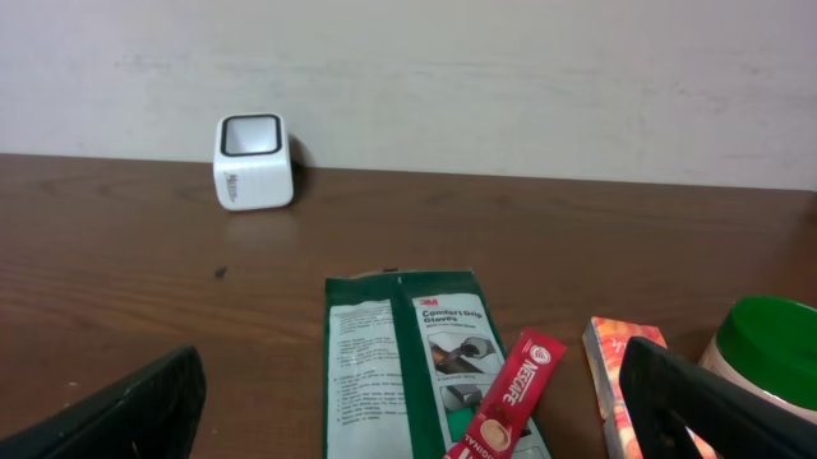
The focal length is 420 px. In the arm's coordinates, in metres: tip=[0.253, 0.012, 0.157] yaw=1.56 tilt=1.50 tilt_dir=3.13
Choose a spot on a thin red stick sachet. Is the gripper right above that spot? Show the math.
Thin red stick sachet: pixel (506, 408)
Going straight down, the gripper lands: below the image
Offset right in the image ≈ 0.063 m
Offset up in the image ≈ 0.105 m
Image right, in the arm's axes = (cos(yaw), sin(yaw)) = (cos(1.56), sin(1.56)) = (0.011, 1.000)
Image up, in the arm's axes = (-sin(yaw), cos(yaw)) = (-1.000, 0.011)
Move = offset right · image right + offset up · image up = 0.063 · (0.011, 1.000) + 0.105 · (-1.000, 0.011) = (-0.104, 0.064) m
New position = tip + move = (0.253, 0.012) + (-0.104, 0.064) = (0.149, 0.076) m
Length of the move = √((-0.104)² + 0.064²) = 0.122 m
Lined up (within 0.02 m)? 0.122 ≥ 0.02, so no
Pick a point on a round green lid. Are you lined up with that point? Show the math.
Round green lid: pixel (767, 332)
Going straight down, the gripper lands: below the image
Offset right in the image ≈ 0.205 m
Offset up in the image ≈ 0.110 m
Image right, in the arm's axes = (cos(yaw), sin(yaw)) = (cos(1.56), sin(1.56)) = (0.011, 1.000)
Image up, in the arm's axes = (-sin(yaw), cos(yaw)) = (-1.000, 0.011)
Move = offset right · image right + offset up · image up = 0.205 · (0.011, 1.000) + 0.110 · (-1.000, 0.011) = (-0.108, 0.206) m
New position = tip + move = (0.253, 0.012) + (-0.108, 0.206) = (0.145, 0.218) m
Length of the move = √((-0.108)² + 0.206²) = 0.233 m
Lined up (within 0.02 m)? 0.233 ≥ 0.02, so no
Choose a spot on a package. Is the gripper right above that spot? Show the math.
Package: pixel (415, 351)
Going straight down, the gripper lands: below the image
Offset right in the image ≈ 0.007 m
Offset up in the image ≈ 0.155 m
Image right, in the arm's axes = (cos(yaw), sin(yaw)) = (cos(1.56), sin(1.56)) = (0.011, 1.000)
Image up, in the arm's axes = (-sin(yaw), cos(yaw)) = (-1.000, 0.011)
Move = offset right · image right + offset up · image up = 0.007 · (0.011, 1.000) + 0.155 · (-1.000, 0.011) = (-0.155, 0.009) m
New position = tip + move = (0.253, 0.012) + (-0.155, 0.009) = (0.098, 0.021) m
Length of the move = √((-0.155)² + 0.009²) = 0.155 m
Lined up (within 0.02 m)? 0.155 ≥ 0.02, so no
